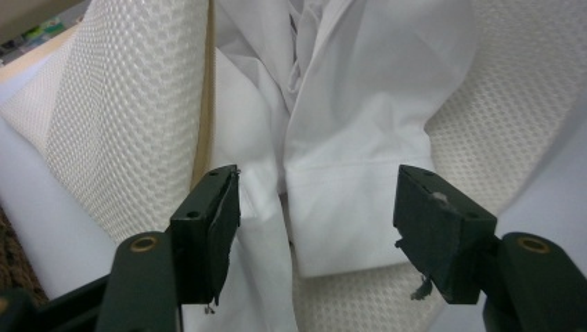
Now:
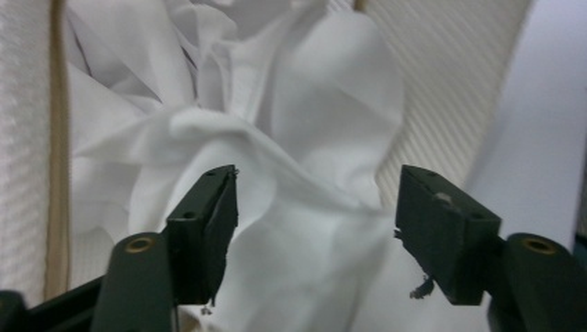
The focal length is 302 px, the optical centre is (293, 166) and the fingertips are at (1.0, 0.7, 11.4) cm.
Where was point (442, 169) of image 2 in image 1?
[514, 140]
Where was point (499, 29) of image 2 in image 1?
out of view
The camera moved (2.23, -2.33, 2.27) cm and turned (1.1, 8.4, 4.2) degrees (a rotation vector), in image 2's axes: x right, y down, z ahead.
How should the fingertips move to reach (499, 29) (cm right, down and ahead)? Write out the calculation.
Same point in image 1: out of view, so can't triangulate
Estimated depth ≈ 12.5 cm
Right of the camera = (x - centre x) · depth / focal length = (499 - 293) · 12.5 / 302 = 8.5 cm
Down from the camera = (y - centre y) · depth / focal length = (29 - 166) · 12.5 / 302 = -5.7 cm
From the fingertips = (right, down, depth) - fingertips = (8.5, -5.7, 12.5) - (1.0, 0.7, 11.4) = (7.5, -6.4, 1.1) cm
Between the fingers? no
